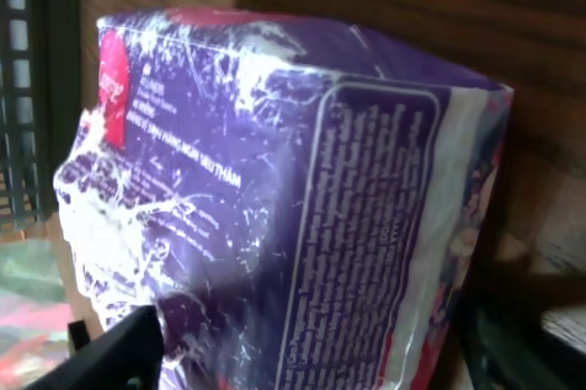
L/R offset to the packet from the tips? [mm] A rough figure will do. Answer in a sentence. The lateral offset of the packet from the gripper fingertips is 1 millimeter to the right.
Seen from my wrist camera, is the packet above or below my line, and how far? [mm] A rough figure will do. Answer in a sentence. In the eye-in-hand camera, the up/down gap between the gripper's aim and the packet is 42 millimeters up.
